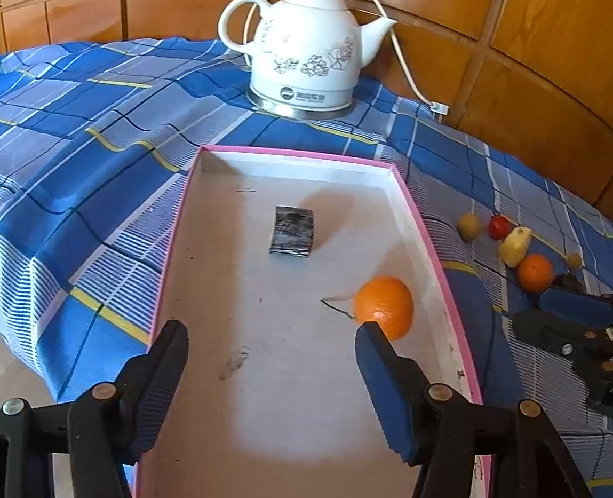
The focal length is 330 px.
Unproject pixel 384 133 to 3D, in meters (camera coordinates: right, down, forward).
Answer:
(0.110, -0.156, 0.421)

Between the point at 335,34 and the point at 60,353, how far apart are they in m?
0.42

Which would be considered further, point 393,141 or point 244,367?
point 393,141

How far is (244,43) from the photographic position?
53.3 cm

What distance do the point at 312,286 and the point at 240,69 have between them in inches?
16.40

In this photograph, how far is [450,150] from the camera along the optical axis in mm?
431

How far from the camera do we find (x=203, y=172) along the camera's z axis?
0.931ft

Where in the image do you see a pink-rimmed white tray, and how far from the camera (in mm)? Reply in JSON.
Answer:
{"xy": [362, 223], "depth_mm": 283}

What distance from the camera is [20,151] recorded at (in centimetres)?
27.7

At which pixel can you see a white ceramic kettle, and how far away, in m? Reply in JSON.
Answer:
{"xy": [305, 46], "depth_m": 0.336}

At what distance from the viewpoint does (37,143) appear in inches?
11.49

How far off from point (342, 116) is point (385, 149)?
0.350 feet

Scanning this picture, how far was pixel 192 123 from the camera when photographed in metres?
0.34

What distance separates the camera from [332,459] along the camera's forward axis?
0.513ft

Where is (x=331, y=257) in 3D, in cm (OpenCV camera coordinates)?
(1.9, 0.6, 25.3)

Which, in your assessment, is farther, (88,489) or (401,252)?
(401,252)

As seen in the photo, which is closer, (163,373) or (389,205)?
(163,373)

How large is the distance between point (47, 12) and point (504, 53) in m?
1.18

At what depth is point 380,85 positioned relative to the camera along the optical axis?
0.53 metres
